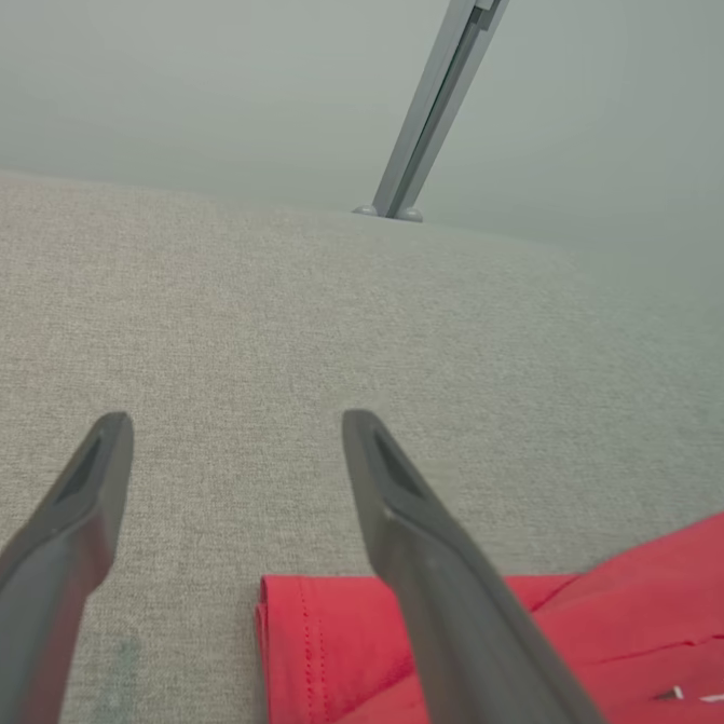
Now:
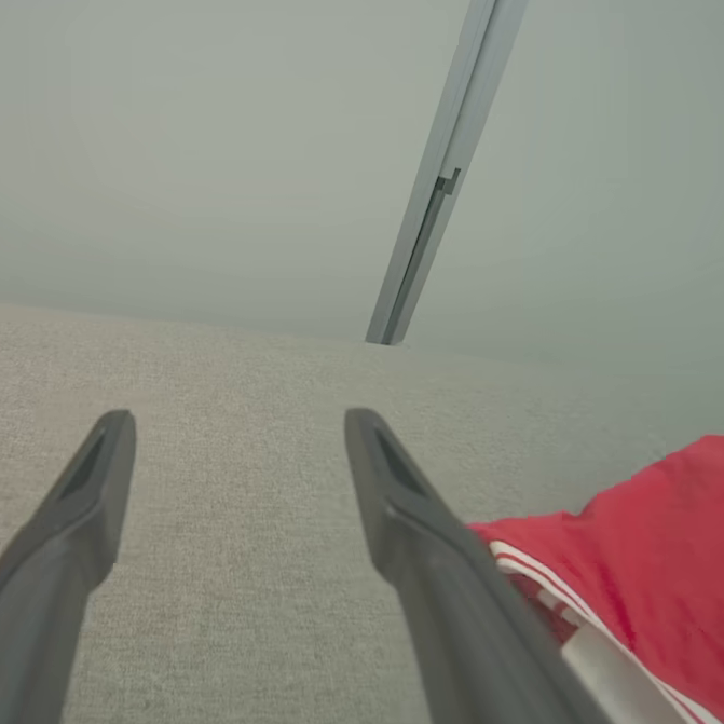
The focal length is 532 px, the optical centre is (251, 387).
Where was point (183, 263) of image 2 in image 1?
[171, 110]
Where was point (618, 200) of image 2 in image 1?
[678, 47]
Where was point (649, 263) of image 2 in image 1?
[697, 126]
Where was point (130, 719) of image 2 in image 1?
[106, 663]
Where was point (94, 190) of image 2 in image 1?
[62, 16]
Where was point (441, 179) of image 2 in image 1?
[478, 10]
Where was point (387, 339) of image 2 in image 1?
[397, 203]
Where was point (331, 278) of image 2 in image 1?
[340, 132]
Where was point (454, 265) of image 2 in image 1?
[480, 120]
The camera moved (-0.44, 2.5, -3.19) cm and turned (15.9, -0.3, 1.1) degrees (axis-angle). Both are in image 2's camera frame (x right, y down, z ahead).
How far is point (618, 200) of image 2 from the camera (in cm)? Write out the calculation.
Same point in image 1: (678, 47)
Lens distortion: too large to triangulate
Depth: about 72.9 cm
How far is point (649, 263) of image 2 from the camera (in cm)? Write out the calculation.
Same point in image 1: (697, 126)
Lens distortion: too large to triangulate
Depth: about 78.4 cm
